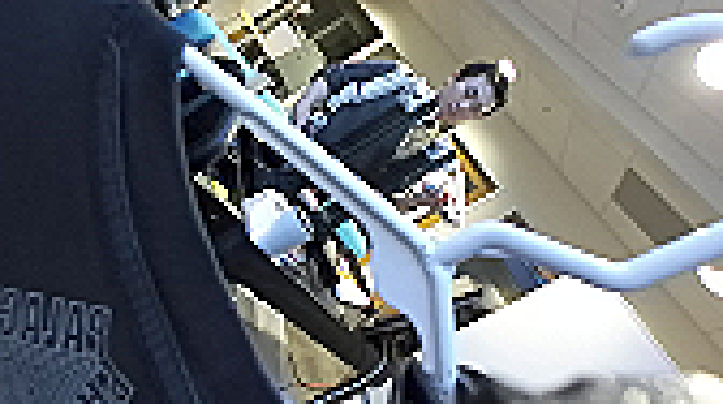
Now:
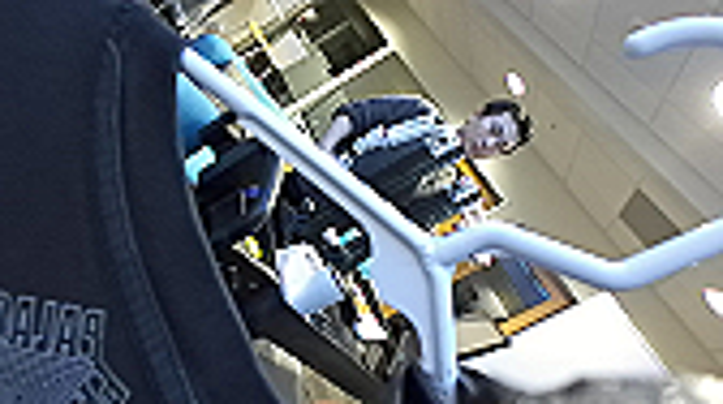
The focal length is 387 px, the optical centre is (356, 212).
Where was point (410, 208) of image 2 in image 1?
[389, 171]
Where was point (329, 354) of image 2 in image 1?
[302, 303]
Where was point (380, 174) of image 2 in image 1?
[357, 131]
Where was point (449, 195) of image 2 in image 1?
[427, 155]
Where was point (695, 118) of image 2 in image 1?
[681, 89]
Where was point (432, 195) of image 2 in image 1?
[410, 157]
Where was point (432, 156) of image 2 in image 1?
[406, 113]
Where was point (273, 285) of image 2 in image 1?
[238, 224]
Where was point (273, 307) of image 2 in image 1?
[239, 245]
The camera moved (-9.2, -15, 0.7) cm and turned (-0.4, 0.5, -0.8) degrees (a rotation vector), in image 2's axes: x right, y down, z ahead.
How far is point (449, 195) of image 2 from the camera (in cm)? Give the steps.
Match in image 1: (427, 155)
Lens distortion: small
Corrected for the turn = (427, 155) rotated by (0.4, -0.5, 0.8) degrees = (424, 153)
Parallax in y = 153 - 195 = -42 px
Pixels from centre = 153 - 212 = -59 px
Depth = (focal length * move down - pixels from centre * move ahead) / parallax = (387 * (-15) - (-59) * 0.7) / (-42) = (-5805 - (-41.3)) / (-42) = -5763.7 / (-42) = 137.2 cm
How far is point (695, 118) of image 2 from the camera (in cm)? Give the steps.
Match in image 1: (681, 89)
Lens distortion: small
Corrected for the turn = (681, 89) rotated by (0.4, -0.5, 0.8) degrees = (678, 91)
Parallax in y = 91 - 118 = -27 px
Pixels from centre = 91 - 212 = -121 px
Depth = (focal length * move down - pixels from centre * move ahead) / parallax = (387 * (-15) - (-121) * 0.7) / (-27) = (-5805 - (-84.7)) / (-27) = -5720.3 / (-27) = 211.9 cm
